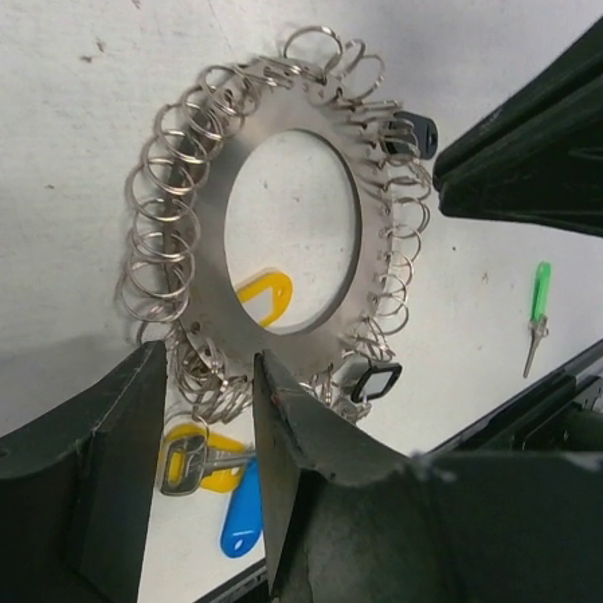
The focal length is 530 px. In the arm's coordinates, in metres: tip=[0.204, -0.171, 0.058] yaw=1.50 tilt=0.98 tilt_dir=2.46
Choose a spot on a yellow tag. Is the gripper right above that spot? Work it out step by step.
Yellow tag: at (271, 280)
Where the gripper would land: (130, 331)
Gap right in the picture ~ 0.065 m
Gap up in the picture ~ 0.014 m
Picture right, in the arm's axes = (cos(yaw), sin(yaw)) = (cos(1.50), sin(1.50)) = (0.071, 0.997)
Picture up, in the arm's axes = (-sin(yaw), cos(yaw)) = (-0.997, 0.071)
Move = gap right * picture right + gap up * picture up = 0.065 * (0.071, 0.997) + 0.014 * (-0.997, 0.071) = (-0.009, 0.066) m
New position = tip + move = (0.204, -0.171) + (-0.009, 0.066) = (0.195, -0.105) m
Length of the move = sqrt((-0.009)**2 + 0.066**2) = 0.067 m
Lined up (within 0.02 m)? 0.067 >= 0.02, so no
